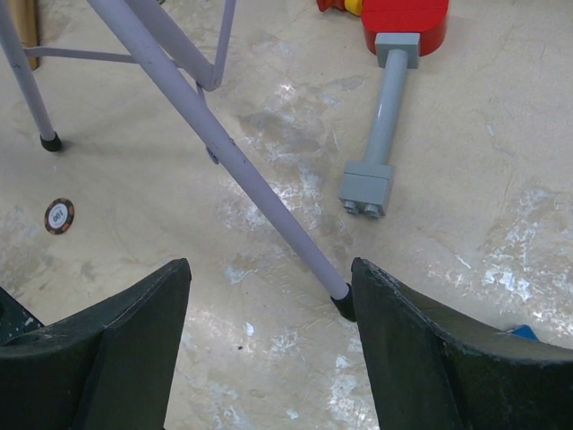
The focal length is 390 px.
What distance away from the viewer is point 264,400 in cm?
29.3

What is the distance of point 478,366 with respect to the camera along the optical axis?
0.195 ft

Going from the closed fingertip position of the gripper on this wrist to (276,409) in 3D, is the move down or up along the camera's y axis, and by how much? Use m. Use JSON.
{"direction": "down", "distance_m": 0.118}

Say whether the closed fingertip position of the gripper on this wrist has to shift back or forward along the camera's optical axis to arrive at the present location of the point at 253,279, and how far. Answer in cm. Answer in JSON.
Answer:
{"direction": "forward", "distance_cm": 17.2}

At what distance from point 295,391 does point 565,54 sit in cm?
31.3

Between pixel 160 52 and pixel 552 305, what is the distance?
274mm

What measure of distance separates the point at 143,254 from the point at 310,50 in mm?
243

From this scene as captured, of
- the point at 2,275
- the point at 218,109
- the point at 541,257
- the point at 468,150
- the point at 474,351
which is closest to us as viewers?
the point at 474,351

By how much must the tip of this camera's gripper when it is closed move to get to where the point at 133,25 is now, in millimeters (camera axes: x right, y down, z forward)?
(-60, -112, 23)

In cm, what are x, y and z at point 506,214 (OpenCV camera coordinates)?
(15.1, 0.0, 27.2)

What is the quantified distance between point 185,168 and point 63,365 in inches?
12.63

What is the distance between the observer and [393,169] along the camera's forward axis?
304mm

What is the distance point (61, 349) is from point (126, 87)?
414 millimetres

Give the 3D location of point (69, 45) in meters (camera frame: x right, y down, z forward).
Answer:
(-0.268, -0.209, 0.467)

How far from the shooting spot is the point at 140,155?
38.9 centimetres

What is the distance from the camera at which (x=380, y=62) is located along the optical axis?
321 mm

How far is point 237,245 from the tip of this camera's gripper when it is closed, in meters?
0.19

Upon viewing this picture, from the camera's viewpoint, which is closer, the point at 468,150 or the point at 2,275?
the point at 468,150

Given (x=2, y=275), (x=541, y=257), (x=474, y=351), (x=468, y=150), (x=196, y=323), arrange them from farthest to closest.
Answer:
1. (x=2, y=275)
2. (x=196, y=323)
3. (x=468, y=150)
4. (x=541, y=257)
5. (x=474, y=351)

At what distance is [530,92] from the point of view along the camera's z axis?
0.938 feet

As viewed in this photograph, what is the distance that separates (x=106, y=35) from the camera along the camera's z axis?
44.7 centimetres

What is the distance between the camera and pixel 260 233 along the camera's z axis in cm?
32.7

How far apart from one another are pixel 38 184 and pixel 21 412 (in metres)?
0.45

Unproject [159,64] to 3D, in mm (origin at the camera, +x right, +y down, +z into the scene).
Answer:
(-59, -70, 179)

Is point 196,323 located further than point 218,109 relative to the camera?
No

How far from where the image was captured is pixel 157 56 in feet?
0.58

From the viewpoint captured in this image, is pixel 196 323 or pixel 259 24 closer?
pixel 196 323
